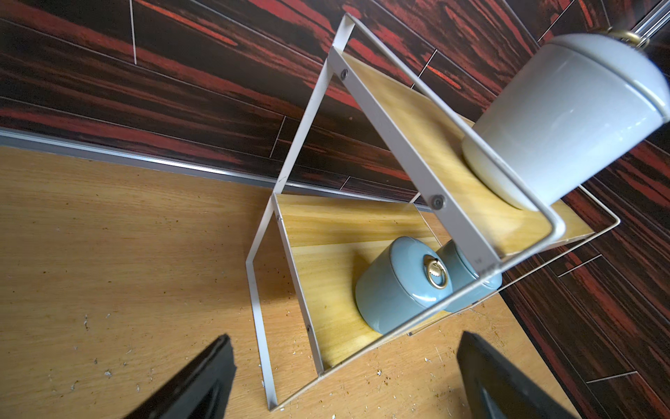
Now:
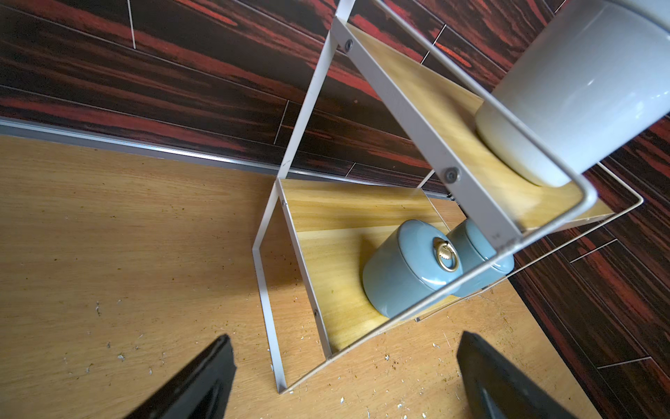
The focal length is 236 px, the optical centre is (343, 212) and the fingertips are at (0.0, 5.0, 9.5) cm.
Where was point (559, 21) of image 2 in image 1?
[536, 61]
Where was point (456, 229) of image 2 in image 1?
[447, 245]
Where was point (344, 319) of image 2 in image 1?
[337, 335]
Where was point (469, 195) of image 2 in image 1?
[453, 221]
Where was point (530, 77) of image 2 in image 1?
[513, 108]
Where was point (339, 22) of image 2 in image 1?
[335, 52]
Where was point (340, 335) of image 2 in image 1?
[333, 351]
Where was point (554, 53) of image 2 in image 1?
[531, 91]
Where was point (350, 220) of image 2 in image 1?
[344, 235]
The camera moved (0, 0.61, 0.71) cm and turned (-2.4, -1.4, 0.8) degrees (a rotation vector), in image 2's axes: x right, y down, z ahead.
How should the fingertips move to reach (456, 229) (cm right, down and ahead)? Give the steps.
Match in image 1: (447, 245)
Lens distortion: small
Corrected for the turn = (447, 245) rotated by (2.4, 1.4, -0.8) degrees = (454, 234)
Disparity in y = 234 - 229 = 5 px, too small to triangulate
Estimated depth: about 30.3 cm
Right of the camera = (x - centre x) * depth / focal length = (456 - 343) * 30.3 / 236 = 14.5 cm
Down from the camera = (y - centre y) * depth / focal length = (229 - 212) * 30.3 / 236 = 2.2 cm
From the fingertips = (right, down, depth) - fingertips = (14.5, 2.2, 30.3) - (0.0, 5.0, 9.5) = (14.5, -2.8, 20.8) cm
Between the fingers? no
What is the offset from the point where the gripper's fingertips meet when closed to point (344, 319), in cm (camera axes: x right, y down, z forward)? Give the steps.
Match in image 1: (337, 335)
Lens distortion: small
Corrected for the turn = (337, 335) rotated by (2.4, 1.4, -0.8) degrees = (344, 323)
Disparity in y = 323 - 319 = 4 px, too small to triangulate
Estimated depth: about 22.5 cm
Right of the camera: about 0.1 cm
Down from the camera: about 9.6 cm
From the fingertips = (right, down, depth) - fingertips = (0.1, 9.6, 22.5) - (0.0, 5.0, 9.5) = (0.1, 4.6, 13.0) cm
Between the fingers? no
